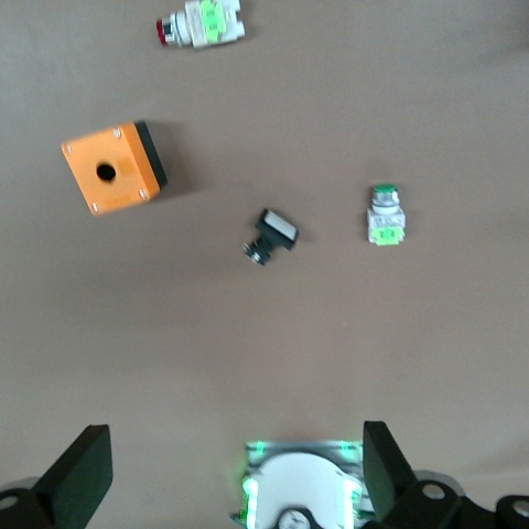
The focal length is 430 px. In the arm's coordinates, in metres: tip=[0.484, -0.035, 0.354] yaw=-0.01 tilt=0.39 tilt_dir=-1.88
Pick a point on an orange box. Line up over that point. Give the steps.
Orange box: at (111, 168)
Going straight down, the gripper lands at: (293, 183)
Offset right in the image ≈ -0.187 m
Offset up in the image ≈ 0.029 m
Image right, in the arm's axes = (cos(yaw), sin(yaw)) = (cos(-0.01), sin(-0.01)) = (1.000, -0.010)
Image up, in the arm's axes = (-sin(yaw), cos(yaw)) = (0.010, 1.000)
Move = offset right × image right + offset up × image up = -0.187 × (1.000, -0.010) + 0.029 × (0.010, 1.000) = (-0.187, 0.031) m
Goal = tip + move = (0.484, -0.035) + (-0.187, 0.031) = (0.297, -0.004) m
Length of the move = √((-0.187)² + 0.031²) = 0.190 m
Lined up before moving (within 0.02 m)? 0.190 ≥ 0.02, so no
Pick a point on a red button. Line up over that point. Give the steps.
Red button: at (201, 22)
Going straight down, the gripper lands at: (293, 183)
Offset right in the image ≈ -0.087 m
Offset up in the image ≈ 0.161 m
Image right, in the arm's axes = (cos(yaw), sin(yaw)) = (cos(-0.01), sin(-0.01)) = (1.000, -0.010)
Image up, in the arm's axes = (-sin(yaw), cos(yaw)) = (0.010, 1.000)
Move = offset right × image right + offset up × image up = -0.087 × (1.000, -0.010) + 0.161 × (0.010, 1.000) = (-0.085, 0.162) m
Goal = tip + move = (0.484, -0.035) + (-0.085, 0.162) = (0.399, 0.127) m
Length of the move = √((-0.085)² + 0.162²) = 0.183 m
Lined up before moving (within 0.02 m)? 0.183 ≥ 0.02, so no
